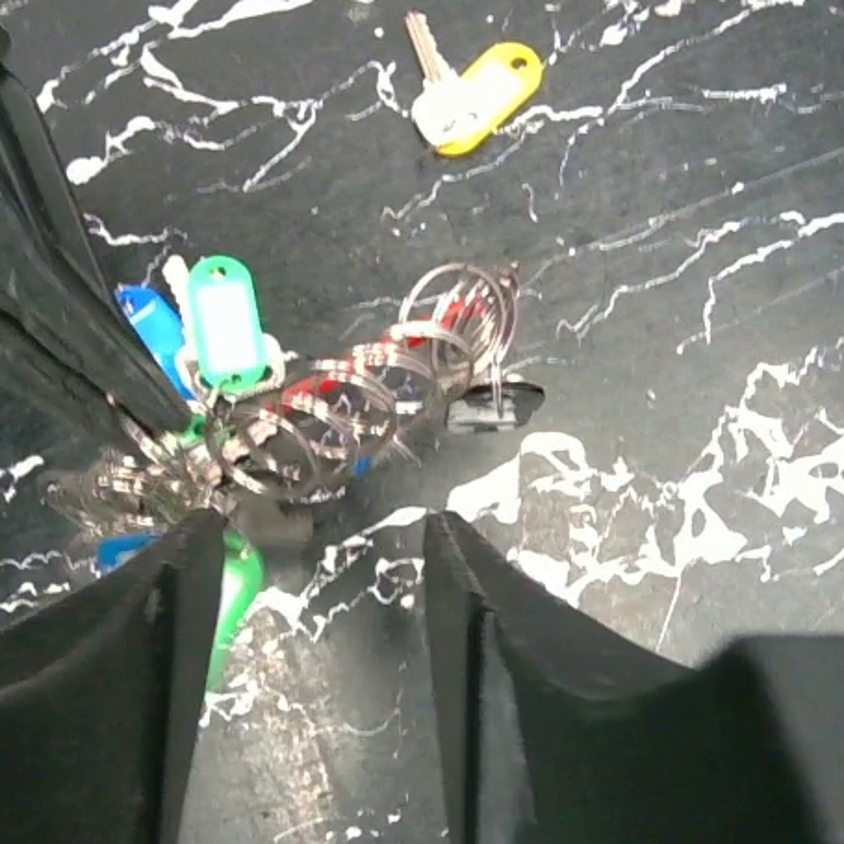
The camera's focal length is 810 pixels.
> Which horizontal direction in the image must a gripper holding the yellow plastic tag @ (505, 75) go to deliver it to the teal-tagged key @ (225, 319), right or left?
left
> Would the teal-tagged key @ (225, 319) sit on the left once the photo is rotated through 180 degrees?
no
